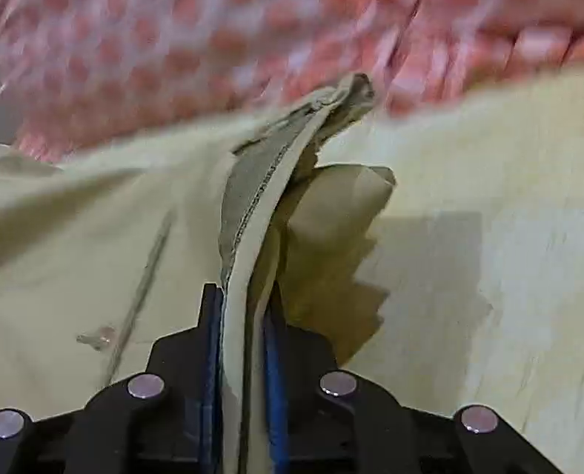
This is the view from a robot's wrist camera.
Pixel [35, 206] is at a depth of 9.7 in.
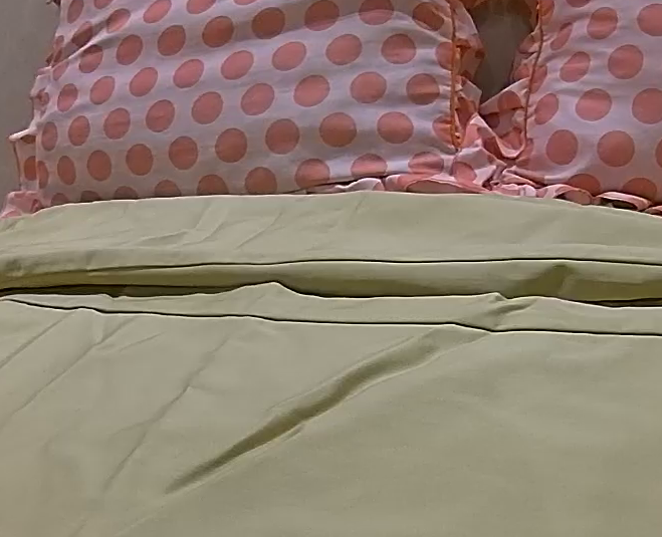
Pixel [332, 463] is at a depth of 5.7 in.
